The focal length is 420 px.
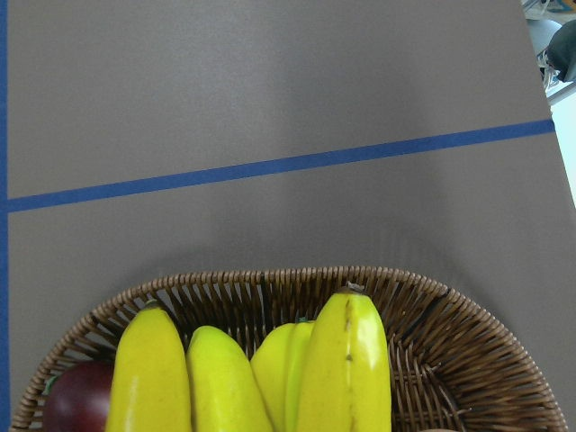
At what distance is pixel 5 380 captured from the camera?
11.18 inches

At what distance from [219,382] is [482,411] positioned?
16.4cm

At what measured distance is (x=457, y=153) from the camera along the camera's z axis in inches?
11.72

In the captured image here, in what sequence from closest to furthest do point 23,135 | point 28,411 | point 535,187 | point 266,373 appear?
point 266,373, point 28,411, point 535,187, point 23,135

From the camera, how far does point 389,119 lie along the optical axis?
30.4cm

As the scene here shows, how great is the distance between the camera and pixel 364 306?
7.83 inches

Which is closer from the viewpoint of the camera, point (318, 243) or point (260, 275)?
point (260, 275)

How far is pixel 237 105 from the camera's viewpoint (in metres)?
0.310

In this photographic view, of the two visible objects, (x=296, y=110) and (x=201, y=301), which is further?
(x=296, y=110)

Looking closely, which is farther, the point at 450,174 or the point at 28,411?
the point at 450,174

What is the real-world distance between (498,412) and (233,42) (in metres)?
0.309

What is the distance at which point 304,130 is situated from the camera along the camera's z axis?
305 millimetres

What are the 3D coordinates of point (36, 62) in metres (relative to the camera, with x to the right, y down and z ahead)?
(-0.196, -0.119, 0.322)

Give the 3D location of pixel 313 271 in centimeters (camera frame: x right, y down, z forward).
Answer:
(1.5, 3.3, 24.1)

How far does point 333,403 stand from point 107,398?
124 mm

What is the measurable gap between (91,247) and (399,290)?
0.214m

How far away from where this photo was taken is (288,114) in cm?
30.7

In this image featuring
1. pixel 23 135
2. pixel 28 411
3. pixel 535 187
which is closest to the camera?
pixel 28 411

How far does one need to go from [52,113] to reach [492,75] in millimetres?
331

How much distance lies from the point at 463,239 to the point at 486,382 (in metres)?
0.092

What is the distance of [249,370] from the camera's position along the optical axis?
0.712 ft

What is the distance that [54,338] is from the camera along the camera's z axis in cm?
28.7

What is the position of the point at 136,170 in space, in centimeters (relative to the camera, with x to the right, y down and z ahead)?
(-11.1, -3.2, 30.5)
